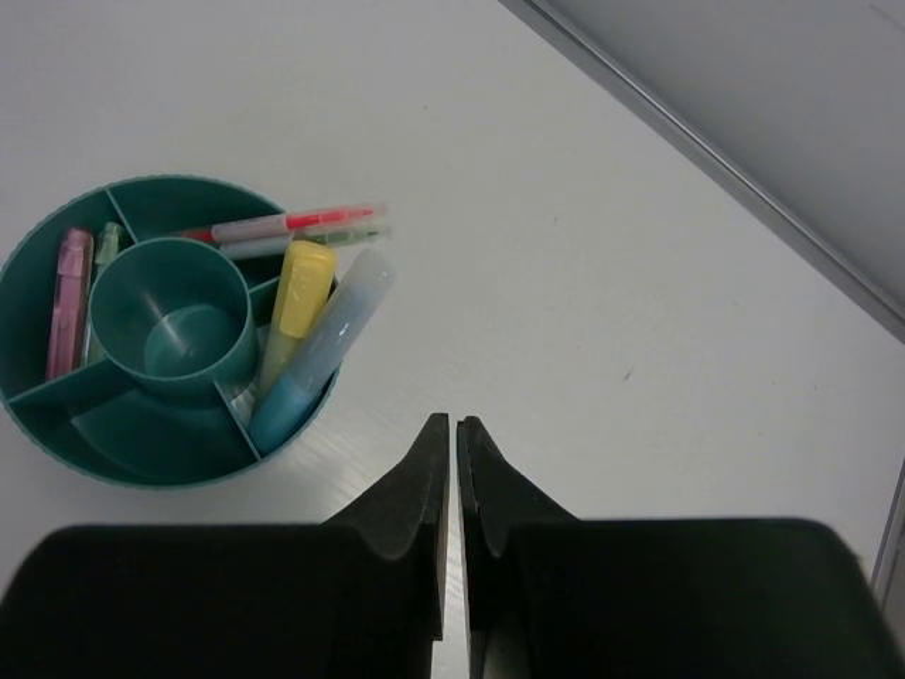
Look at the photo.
What is the depth gap between the gripper fingertips and the pink marker at (74, 268), along the approach direction only? Give it in inches.
About 4.6 inches

the yellow marker at (308, 262) or the blue marker at (362, 289) closer to fingers
The blue marker

State the lateral offset of the pink marker at (74, 268) with respect to the gripper tips. Give it in inches.
Left by 7.0 inches

